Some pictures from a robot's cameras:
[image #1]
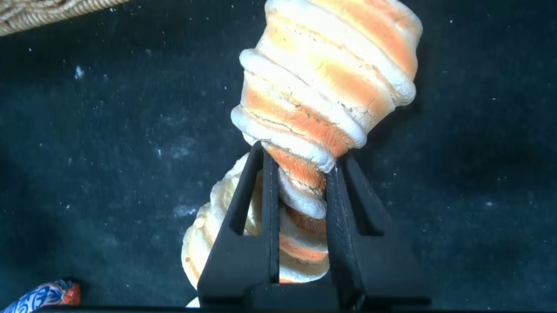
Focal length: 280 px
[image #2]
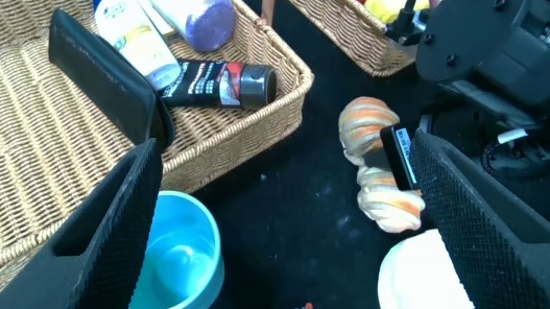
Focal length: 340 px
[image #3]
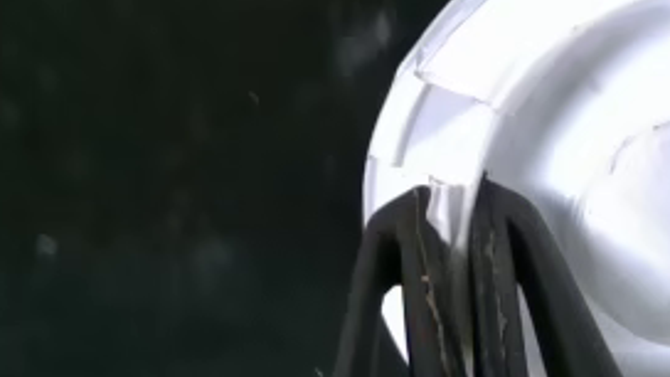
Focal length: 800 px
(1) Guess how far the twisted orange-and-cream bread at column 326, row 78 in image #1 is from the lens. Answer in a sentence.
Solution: The camera is separated from the twisted orange-and-cream bread at column 326, row 78 in image #1 by 9.2 centimetres.
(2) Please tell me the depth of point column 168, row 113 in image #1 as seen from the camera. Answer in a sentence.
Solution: Point column 168, row 113 in image #1 has a depth from the camera of 14.4 centimetres.
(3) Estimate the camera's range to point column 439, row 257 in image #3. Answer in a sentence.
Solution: The distance from the camera to point column 439, row 257 in image #3 is 11.0 centimetres.
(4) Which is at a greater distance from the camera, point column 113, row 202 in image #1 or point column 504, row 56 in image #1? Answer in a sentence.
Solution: Between point column 113, row 202 in image #1 and point column 504, row 56 in image #1, the one lying at greater depth is point column 113, row 202 in image #1.
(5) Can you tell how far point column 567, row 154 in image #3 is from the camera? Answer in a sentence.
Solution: The camera sees point column 567, row 154 in image #3 at a depth of 13.1 centimetres.
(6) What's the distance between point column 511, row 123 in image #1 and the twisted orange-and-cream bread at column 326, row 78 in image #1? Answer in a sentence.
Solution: The distance separating point column 511, row 123 in image #1 and the twisted orange-and-cream bread at column 326, row 78 in image #1 is roughly 8.6 centimetres.
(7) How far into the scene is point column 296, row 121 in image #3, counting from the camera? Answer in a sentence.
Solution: The distance between the lens and point column 296, row 121 in image #3 is 16.0 centimetres.
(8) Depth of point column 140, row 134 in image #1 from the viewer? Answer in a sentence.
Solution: Point column 140, row 134 in image #1 is at a depth of 15.1 centimetres.
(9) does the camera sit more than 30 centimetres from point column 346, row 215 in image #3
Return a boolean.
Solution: False
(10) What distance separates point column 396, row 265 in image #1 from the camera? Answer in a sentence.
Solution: The depth of point column 396, row 265 in image #1 is 6.9 centimetres.
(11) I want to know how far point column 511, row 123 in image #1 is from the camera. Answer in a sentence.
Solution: Point column 511, row 123 in image #1 sits 11.7 centimetres from the camera.
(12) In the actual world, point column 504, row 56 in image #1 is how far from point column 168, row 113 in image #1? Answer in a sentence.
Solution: From point column 504, row 56 in image #1 to point column 168, row 113 in image #1 it is 15.1 centimetres.
